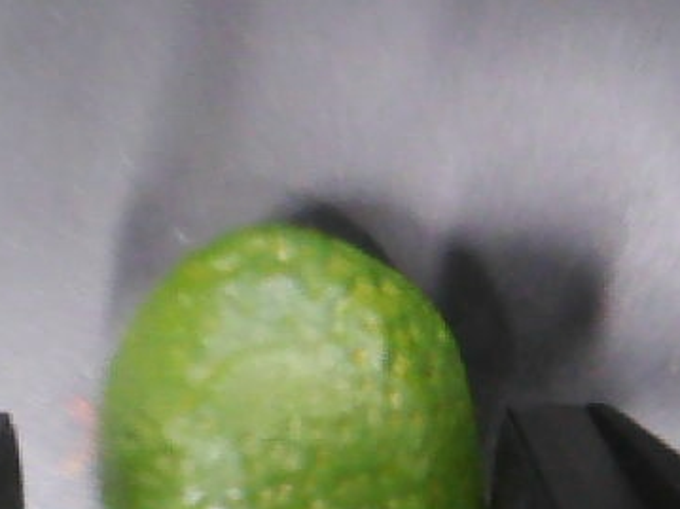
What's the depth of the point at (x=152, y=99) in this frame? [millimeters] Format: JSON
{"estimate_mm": 139}
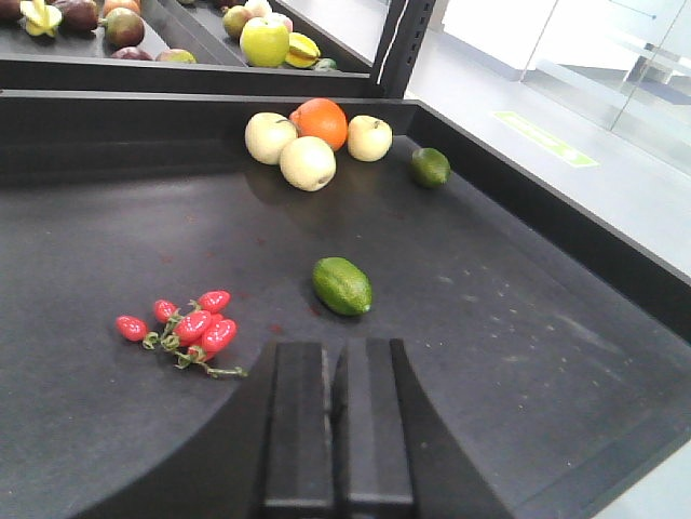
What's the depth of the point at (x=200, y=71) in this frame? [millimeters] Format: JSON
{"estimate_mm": 923}
